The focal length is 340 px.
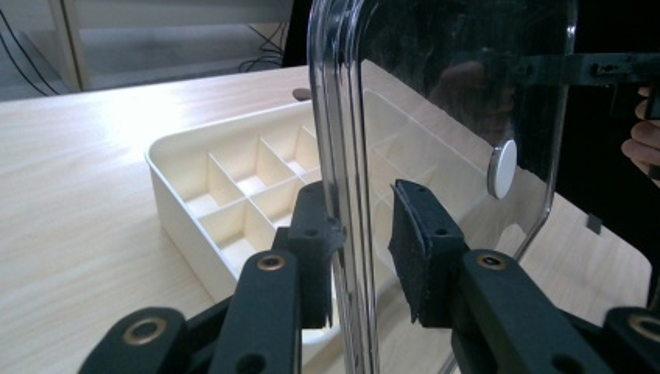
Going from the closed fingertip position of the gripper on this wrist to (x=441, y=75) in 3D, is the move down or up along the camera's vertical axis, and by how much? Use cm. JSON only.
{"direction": "up", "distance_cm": 6.2}

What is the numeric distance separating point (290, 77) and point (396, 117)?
0.471m

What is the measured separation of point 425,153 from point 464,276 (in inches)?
4.17

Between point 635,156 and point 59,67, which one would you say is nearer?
point 635,156

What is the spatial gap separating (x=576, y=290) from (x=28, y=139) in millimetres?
614

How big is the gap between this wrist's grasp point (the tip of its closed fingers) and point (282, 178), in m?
0.233

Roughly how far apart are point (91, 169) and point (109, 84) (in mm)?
1367

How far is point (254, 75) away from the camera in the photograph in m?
0.532

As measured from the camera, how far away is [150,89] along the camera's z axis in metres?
0.429

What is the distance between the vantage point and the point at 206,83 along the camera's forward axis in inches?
18.80

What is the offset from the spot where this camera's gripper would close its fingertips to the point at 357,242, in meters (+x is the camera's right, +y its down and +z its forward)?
(-0.003, 0.007, -0.026)

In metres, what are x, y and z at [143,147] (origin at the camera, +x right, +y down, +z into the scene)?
(-0.197, -0.042, 0.356)

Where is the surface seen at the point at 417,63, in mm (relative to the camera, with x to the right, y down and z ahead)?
(37, -52, 140)

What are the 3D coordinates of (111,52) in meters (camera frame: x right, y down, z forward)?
(-1.018, -0.628, 1.557)

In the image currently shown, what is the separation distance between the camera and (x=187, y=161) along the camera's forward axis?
11.69 inches

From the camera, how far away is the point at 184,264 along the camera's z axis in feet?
0.914

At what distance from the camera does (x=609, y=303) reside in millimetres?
403

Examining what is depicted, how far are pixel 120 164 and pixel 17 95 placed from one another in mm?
1294

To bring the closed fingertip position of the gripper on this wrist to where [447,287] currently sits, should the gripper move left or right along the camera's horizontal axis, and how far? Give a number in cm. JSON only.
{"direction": "right", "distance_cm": 1.7}

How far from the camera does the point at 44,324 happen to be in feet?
0.726

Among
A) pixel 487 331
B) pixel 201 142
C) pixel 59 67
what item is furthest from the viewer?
pixel 59 67

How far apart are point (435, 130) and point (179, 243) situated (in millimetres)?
216

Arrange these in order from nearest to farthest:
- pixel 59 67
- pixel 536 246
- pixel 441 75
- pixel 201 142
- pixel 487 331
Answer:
pixel 487 331 < pixel 441 75 < pixel 201 142 < pixel 536 246 < pixel 59 67

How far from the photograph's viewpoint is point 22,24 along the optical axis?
3.710 ft

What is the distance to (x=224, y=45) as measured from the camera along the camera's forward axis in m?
1.895

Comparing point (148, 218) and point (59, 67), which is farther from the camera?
point (59, 67)
